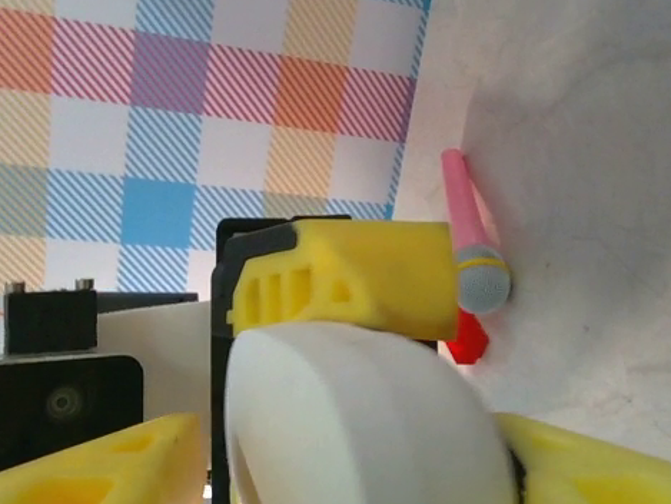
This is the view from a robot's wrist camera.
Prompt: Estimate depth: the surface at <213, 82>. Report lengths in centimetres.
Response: Estimated at 68.3 centimetres.

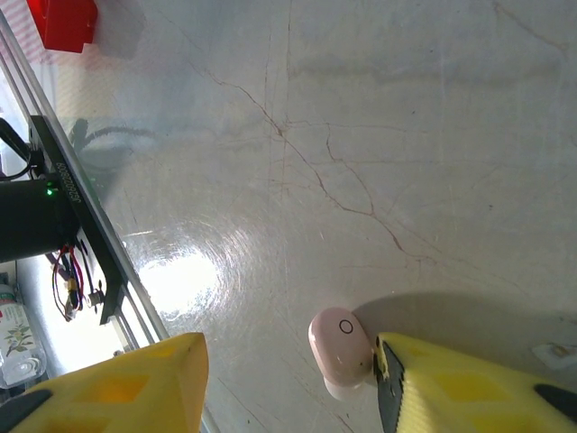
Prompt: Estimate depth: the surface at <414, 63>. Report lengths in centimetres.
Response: Estimated at 7.9 centimetres.

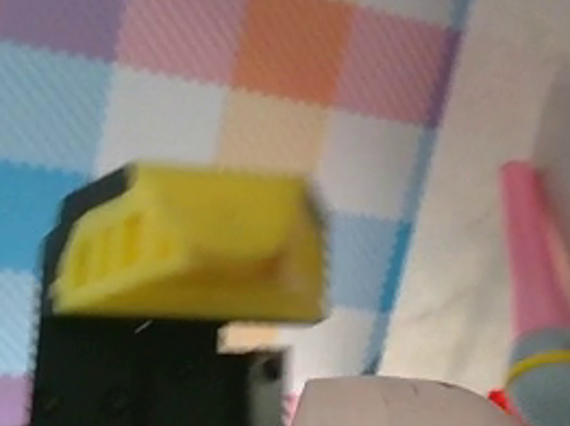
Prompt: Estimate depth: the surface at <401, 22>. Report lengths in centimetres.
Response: Estimated at 70.7 centimetres.

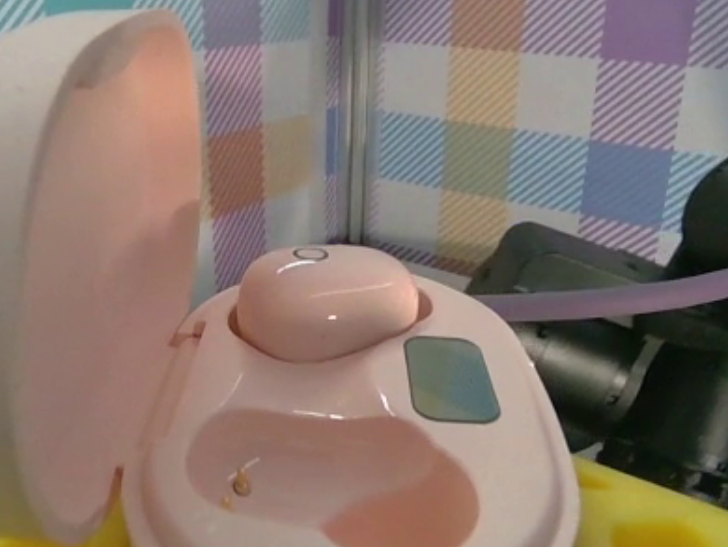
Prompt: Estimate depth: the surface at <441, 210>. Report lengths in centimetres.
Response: Estimated at 93.5 centimetres.

